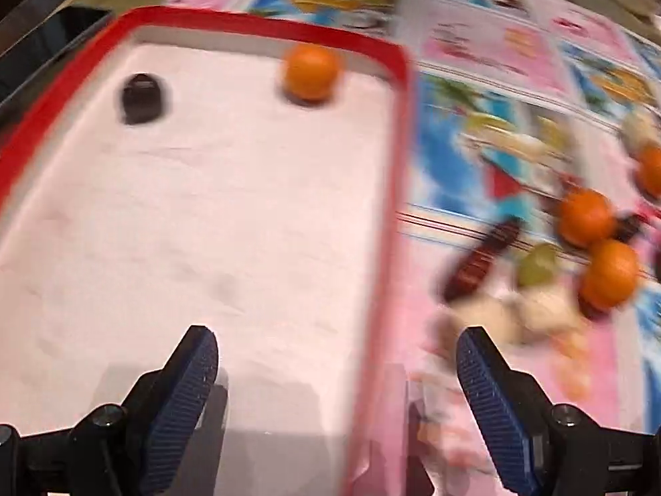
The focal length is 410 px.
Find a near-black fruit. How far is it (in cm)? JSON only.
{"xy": [142, 96], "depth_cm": 20.5}
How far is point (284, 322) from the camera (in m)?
0.17
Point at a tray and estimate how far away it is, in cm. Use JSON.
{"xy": [399, 145], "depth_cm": 20.4}
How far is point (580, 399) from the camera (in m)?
0.16
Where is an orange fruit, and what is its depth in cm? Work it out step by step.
Pixel: (312, 73)
Edge pixels: (283, 68), (338, 82)
Apparent size = √((338 − 283)² + (82 − 68)²) = 57 px
True size ≈ 3.3 cm
Distance from the camera = focal length × true size / apparent size = 410 × 3.3 / 57 = 23.7 cm
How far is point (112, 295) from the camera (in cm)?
16.2
